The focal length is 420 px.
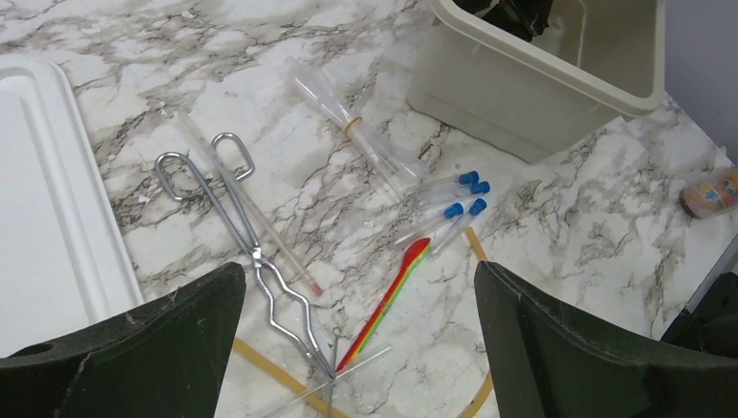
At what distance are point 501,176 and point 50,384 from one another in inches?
17.27

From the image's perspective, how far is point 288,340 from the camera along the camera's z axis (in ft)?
1.101

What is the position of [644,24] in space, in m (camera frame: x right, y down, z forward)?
(0.271, -0.181, 0.403)

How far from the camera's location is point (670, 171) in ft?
1.709

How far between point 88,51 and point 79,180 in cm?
13.8

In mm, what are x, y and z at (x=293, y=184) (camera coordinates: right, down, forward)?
(-69, -22, 388)

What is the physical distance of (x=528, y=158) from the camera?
0.454 m

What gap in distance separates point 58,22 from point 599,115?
1.613 ft

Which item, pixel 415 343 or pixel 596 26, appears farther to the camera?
pixel 596 26

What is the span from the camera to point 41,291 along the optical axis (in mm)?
295

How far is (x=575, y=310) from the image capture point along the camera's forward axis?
0.319 feet

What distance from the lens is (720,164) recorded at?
0.553m

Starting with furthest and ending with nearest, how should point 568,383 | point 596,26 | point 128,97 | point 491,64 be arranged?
point 596,26
point 128,97
point 491,64
point 568,383

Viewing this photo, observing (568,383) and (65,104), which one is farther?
(65,104)

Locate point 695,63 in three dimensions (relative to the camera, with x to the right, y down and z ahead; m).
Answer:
(0.453, -0.202, 0.563)

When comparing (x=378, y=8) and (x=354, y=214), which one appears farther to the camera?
(x=378, y=8)

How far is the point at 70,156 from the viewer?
33.5 centimetres

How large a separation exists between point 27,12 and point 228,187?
24.5 centimetres

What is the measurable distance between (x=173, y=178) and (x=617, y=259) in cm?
45.6

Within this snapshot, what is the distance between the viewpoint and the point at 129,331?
0.085 m

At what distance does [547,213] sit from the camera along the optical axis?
448mm

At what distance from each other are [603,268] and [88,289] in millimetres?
473

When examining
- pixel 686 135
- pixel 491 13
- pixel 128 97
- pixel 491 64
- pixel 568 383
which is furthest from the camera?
pixel 686 135
